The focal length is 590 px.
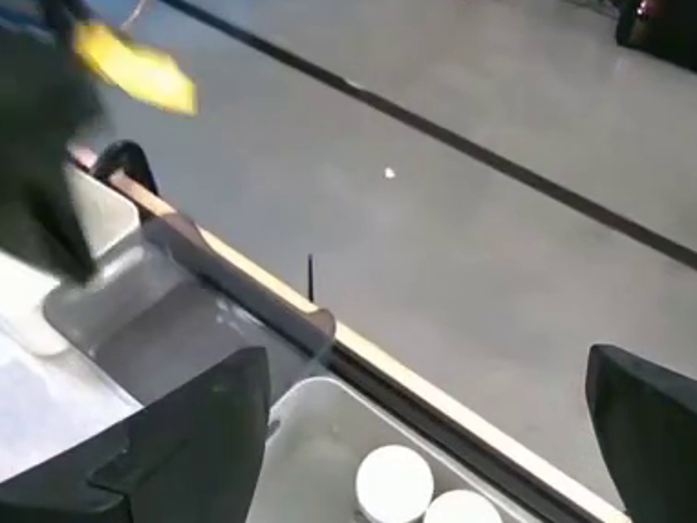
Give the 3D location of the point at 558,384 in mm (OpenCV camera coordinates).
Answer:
(529, 310, 1451)

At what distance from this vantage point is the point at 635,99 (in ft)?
7.413

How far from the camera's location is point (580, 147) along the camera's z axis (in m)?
2.064

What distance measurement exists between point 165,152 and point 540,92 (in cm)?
141.6

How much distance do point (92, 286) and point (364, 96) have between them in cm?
188.1

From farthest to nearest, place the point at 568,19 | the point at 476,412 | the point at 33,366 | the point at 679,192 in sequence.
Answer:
the point at 568,19 > the point at 679,192 > the point at 476,412 > the point at 33,366

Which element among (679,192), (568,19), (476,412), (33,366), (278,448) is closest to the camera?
(278,448)

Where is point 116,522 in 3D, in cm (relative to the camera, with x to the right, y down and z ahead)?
(-2.2, 2.5, 5.7)

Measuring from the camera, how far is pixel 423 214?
182.7 centimetres

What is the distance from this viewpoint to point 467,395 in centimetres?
142.9

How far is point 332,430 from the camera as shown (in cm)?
46.7

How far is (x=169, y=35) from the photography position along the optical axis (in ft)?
8.214

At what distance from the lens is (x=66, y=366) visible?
1.708ft

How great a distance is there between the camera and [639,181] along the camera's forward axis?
1.947m

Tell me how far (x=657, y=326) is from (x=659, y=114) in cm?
103.7

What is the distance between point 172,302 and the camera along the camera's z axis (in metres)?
0.563

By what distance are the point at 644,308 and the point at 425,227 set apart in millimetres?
664

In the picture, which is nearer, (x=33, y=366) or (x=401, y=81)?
(x=33, y=366)

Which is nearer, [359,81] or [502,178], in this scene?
[502,178]

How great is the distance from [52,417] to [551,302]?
1.385m

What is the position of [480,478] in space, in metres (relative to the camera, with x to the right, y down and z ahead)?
(0.104, 0.170, 0.455)

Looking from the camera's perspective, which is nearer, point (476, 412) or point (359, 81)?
point (476, 412)

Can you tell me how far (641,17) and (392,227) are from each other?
5.241ft
